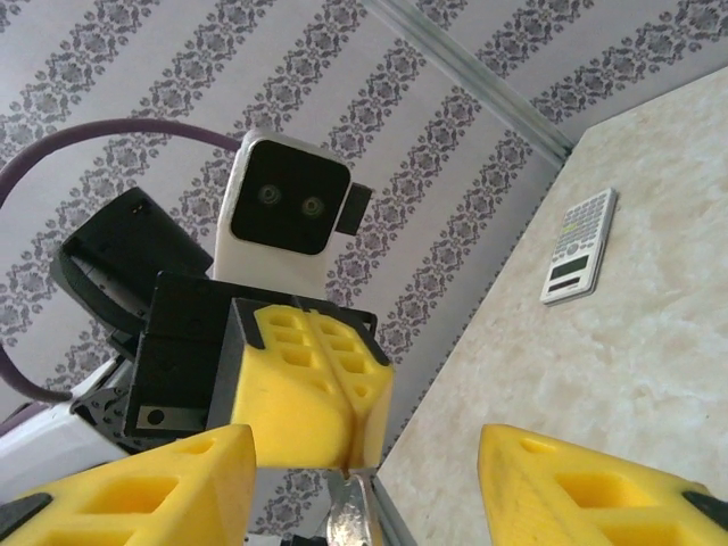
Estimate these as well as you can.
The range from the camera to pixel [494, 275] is 85.8 cm.
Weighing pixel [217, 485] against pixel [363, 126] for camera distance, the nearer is pixel [217, 485].
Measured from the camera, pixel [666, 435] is 34.8 cm away.
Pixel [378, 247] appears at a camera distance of 80.6 cm.
